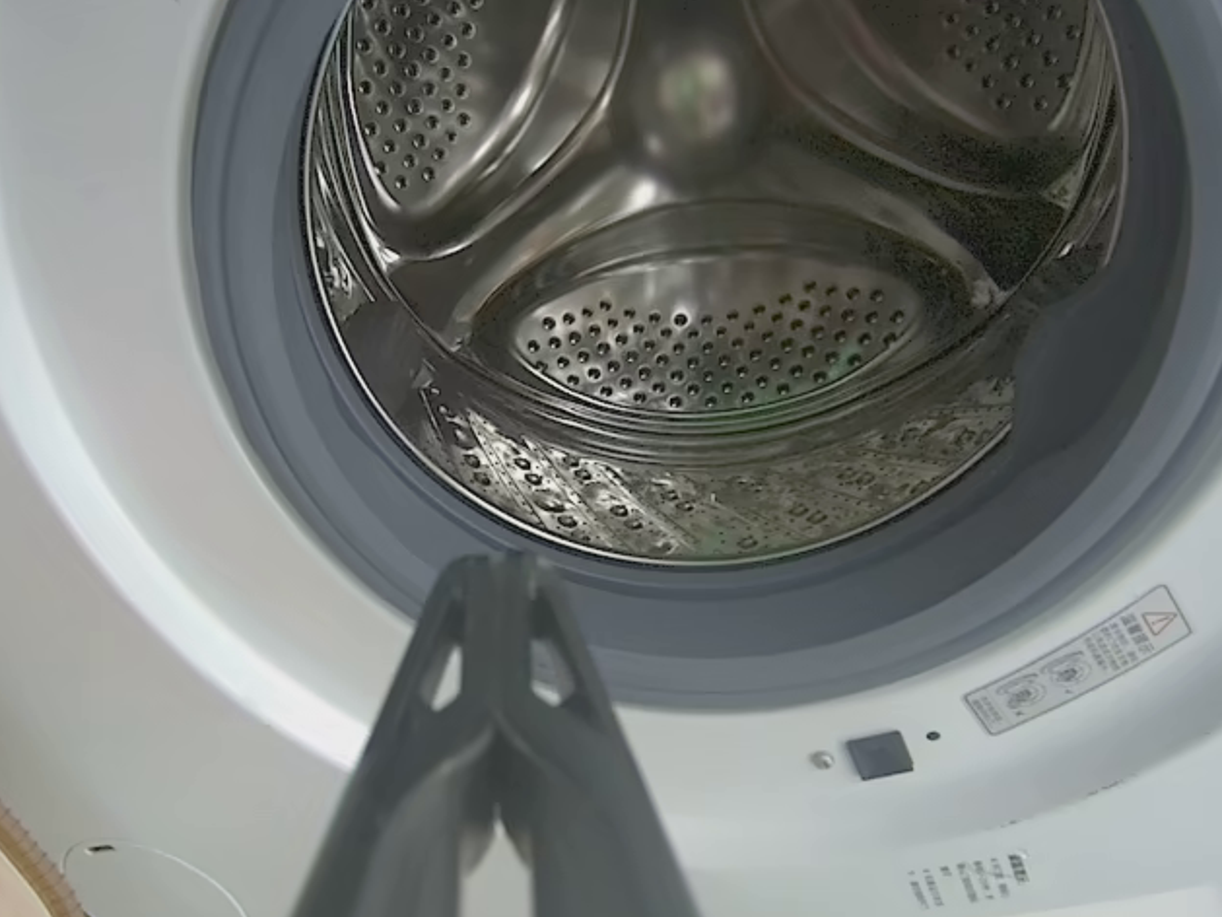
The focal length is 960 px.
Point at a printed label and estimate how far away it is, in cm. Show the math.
Pixel: (1145, 628)
Opposite edges: (980, 721), (1178, 609)
Apparent span = √((1178 - 980)² + (721 - 609)²) = 227 px
Actual span ≈ 8.1 cm
Depth = focal length × actual span / apparent span = 960 × 8.1 / 227 = 34.3 cm
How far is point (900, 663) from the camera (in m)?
0.368
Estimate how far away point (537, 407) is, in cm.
76.5
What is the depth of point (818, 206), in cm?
65.6
